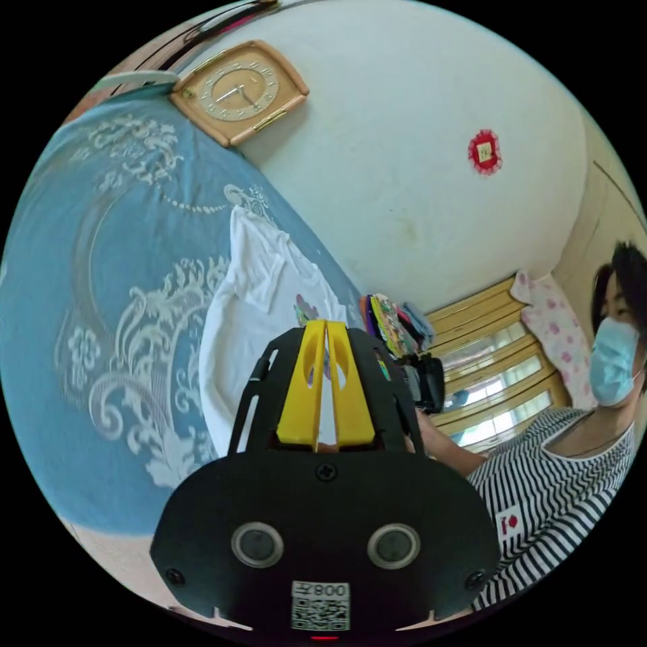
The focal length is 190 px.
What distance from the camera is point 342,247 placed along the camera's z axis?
1.668m

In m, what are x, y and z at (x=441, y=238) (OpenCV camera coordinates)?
(1.234, -0.959, 1.661)

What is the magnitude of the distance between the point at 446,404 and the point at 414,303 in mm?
1646

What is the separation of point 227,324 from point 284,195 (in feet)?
3.950

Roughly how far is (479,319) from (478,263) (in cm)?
92.6

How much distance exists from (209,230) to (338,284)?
1149 millimetres

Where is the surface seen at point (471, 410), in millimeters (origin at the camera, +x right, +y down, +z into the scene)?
(2194, 1220, 2169)

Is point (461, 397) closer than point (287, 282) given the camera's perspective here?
No

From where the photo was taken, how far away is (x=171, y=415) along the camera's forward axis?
249 millimetres

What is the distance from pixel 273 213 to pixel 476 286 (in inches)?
125.69

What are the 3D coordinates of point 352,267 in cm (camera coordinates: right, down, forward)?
(28.1, -64.5, 192.6)

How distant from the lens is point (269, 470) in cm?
4.7

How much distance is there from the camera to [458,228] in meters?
1.523

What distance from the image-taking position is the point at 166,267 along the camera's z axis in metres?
0.331

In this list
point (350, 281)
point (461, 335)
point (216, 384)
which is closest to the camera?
point (216, 384)

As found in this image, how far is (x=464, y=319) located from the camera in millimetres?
2579

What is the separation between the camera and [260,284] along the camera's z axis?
624 millimetres

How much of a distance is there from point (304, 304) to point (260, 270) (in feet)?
0.946

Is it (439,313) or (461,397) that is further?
(439,313)

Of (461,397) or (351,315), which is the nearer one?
(351,315)

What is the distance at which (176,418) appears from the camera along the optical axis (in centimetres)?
25.6

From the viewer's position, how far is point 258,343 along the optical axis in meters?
0.527

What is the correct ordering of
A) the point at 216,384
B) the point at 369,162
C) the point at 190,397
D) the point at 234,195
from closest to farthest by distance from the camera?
the point at 190,397 → the point at 216,384 → the point at 234,195 → the point at 369,162
